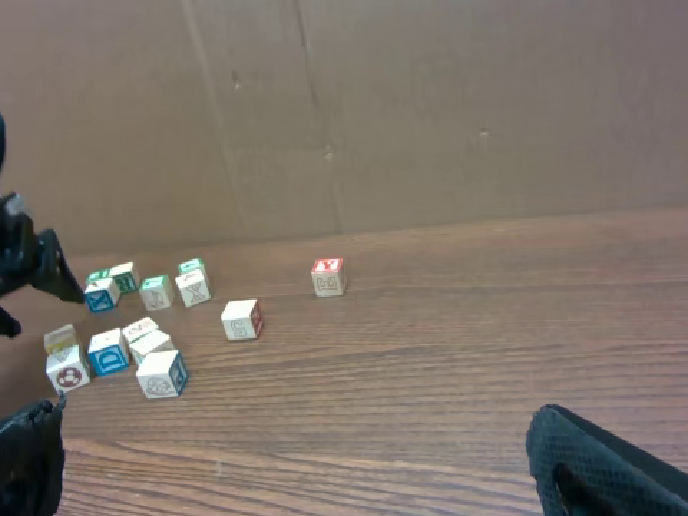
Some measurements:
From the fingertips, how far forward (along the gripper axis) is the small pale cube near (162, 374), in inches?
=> About 9.6 in along the axis.
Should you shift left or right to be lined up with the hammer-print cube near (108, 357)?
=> Left, that's it.
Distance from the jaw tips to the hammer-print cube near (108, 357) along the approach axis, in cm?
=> 29.7 cm or so.
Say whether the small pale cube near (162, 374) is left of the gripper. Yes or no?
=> Yes
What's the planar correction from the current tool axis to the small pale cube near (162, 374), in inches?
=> The sideways and vertical offset from the gripper's axis to the small pale cube near (162, 374) is 4.9 in to the left and 7.2 in down.
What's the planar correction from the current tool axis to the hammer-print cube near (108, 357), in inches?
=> Move the gripper 7.7 in to the left and 8.2 in down.
